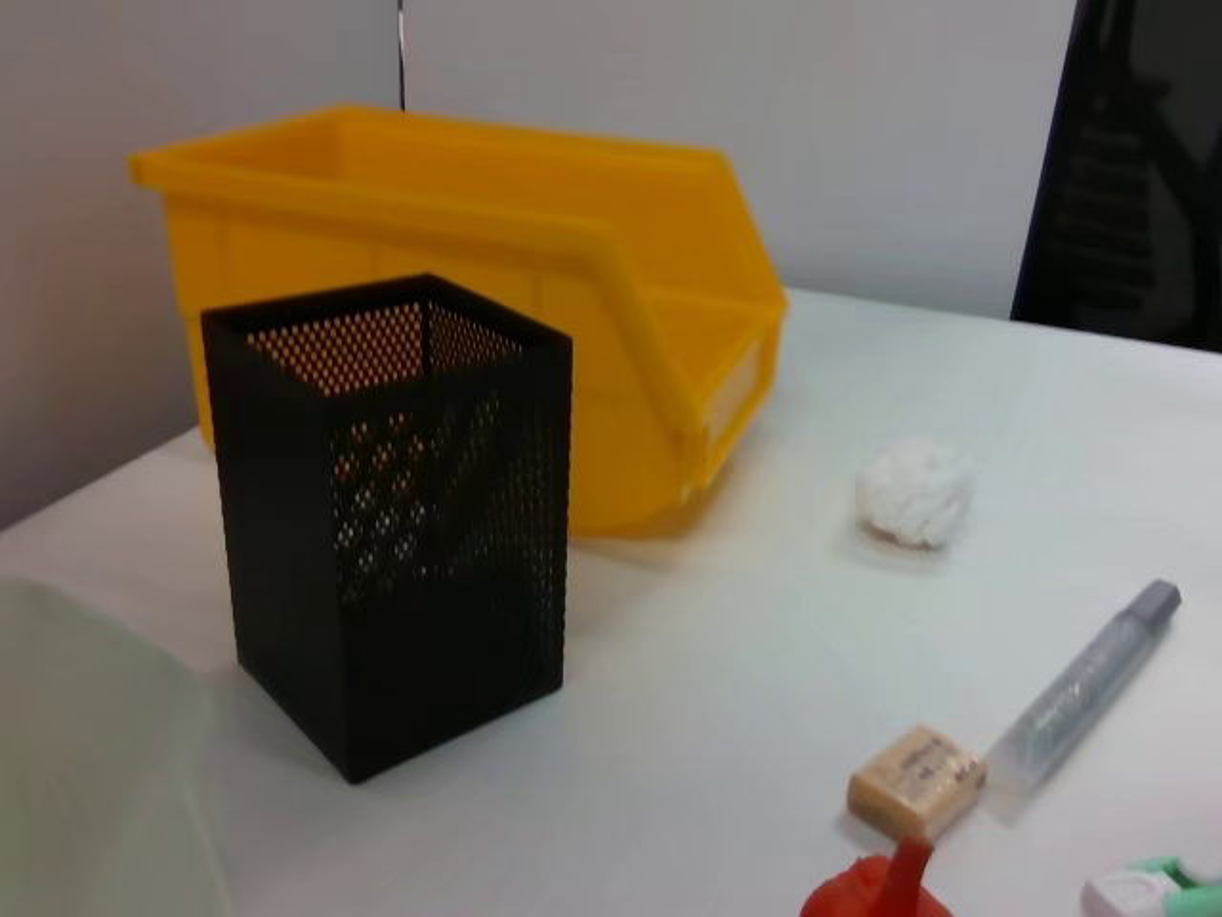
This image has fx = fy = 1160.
Q: I'm about to grab the pen holder. How wide is it (centimetres)?
A: I'd say 9.6 cm.
Q: The yellow bin — depth (centimetres)?
A: Around 37.9 cm.
